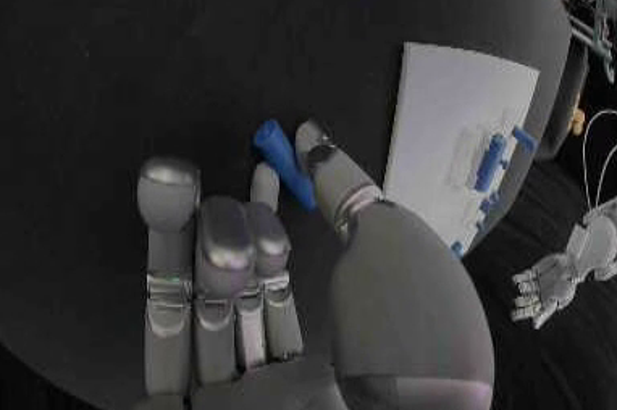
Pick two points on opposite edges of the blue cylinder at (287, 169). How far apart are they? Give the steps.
Physical size ≈ 5.4 cm
Opposite edges: (261, 126), (311, 209)
Size in pixels = √((311 - 261)² + (209 - 126)²) = 97 px
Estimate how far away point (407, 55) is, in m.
0.11
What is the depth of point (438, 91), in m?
0.14
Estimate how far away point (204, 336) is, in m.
0.08
